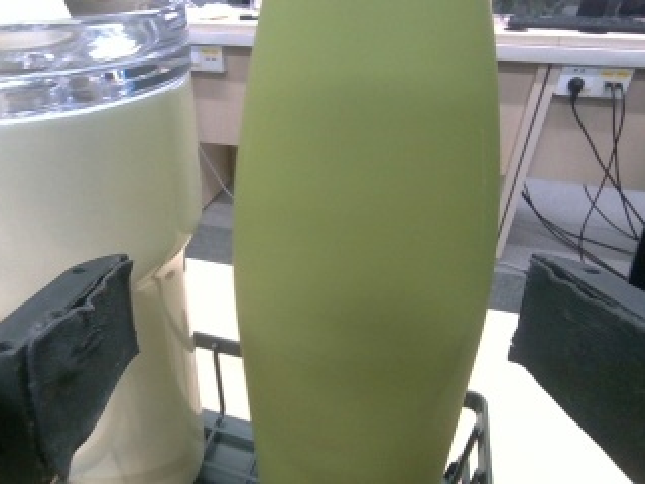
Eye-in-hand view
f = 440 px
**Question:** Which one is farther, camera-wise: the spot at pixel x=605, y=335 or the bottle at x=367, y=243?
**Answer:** the bottle at x=367, y=243

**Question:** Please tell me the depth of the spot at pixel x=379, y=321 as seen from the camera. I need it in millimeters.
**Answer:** about 109 millimeters

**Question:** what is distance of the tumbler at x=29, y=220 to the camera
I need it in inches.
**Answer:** about 3.8 inches

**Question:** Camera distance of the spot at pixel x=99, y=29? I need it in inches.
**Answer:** about 3.7 inches

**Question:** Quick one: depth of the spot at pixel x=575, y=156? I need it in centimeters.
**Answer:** about 141.1 centimeters

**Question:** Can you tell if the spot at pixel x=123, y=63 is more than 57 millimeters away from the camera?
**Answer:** yes

